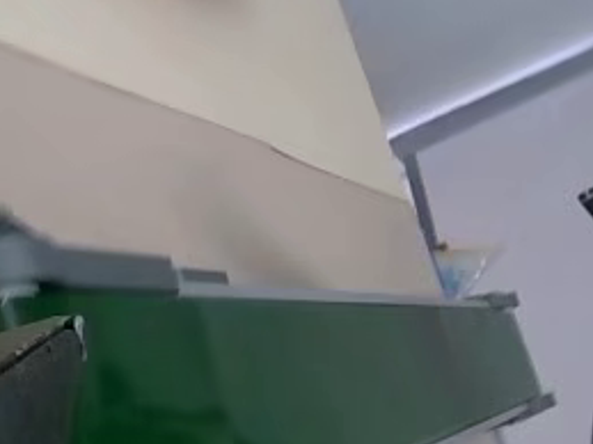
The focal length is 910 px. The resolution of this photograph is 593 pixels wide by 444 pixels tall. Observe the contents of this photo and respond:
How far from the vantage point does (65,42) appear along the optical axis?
1.400ft

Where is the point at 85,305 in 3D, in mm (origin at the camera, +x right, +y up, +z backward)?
(-59, -24, -252)

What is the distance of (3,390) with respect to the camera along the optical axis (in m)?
0.078

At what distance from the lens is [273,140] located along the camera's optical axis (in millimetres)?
605

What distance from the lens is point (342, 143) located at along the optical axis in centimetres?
73.4

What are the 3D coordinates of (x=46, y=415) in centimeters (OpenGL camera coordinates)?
(-2.5, -1.9, -8.9)

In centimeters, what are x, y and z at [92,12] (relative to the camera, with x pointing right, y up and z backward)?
(-10.1, 10.4, -45.9)

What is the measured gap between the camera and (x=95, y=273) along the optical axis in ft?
0.853

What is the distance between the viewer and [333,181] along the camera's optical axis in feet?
2.242

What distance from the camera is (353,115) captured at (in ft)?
2.610

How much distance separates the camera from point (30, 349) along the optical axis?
0.086 metres

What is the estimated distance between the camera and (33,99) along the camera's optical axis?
387 mm
